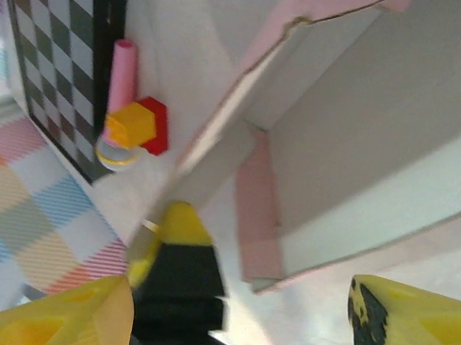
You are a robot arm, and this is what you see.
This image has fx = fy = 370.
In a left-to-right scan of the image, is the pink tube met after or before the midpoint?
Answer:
Before.
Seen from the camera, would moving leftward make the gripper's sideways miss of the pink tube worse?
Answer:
No.
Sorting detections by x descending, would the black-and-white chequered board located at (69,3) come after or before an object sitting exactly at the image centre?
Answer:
After.
